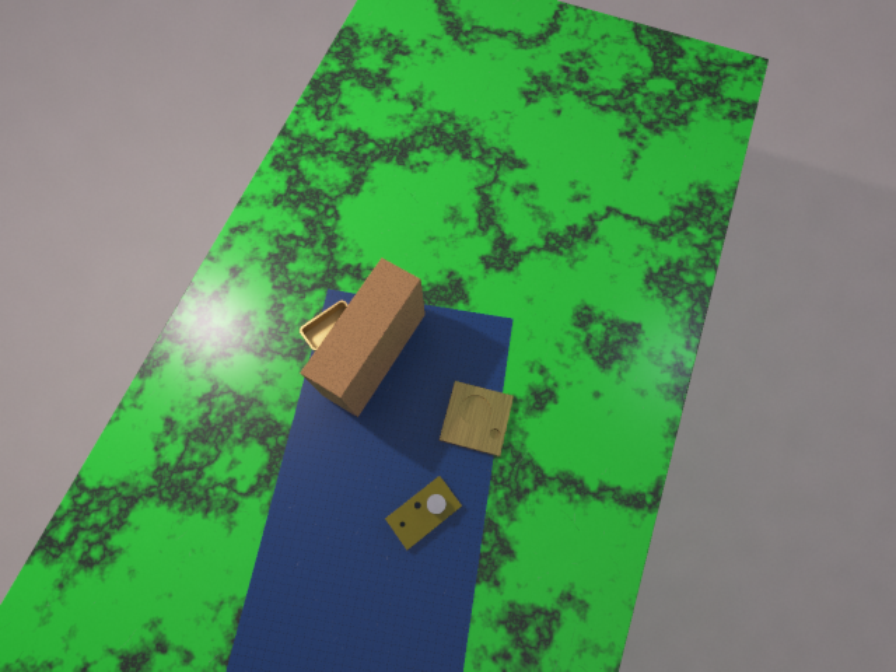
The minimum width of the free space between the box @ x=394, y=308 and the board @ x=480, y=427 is 0.092 meters.
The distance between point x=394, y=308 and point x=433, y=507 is 0.264 meters.
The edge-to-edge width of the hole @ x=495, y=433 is 0.015 meters.
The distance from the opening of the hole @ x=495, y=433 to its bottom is 0.008 meters.
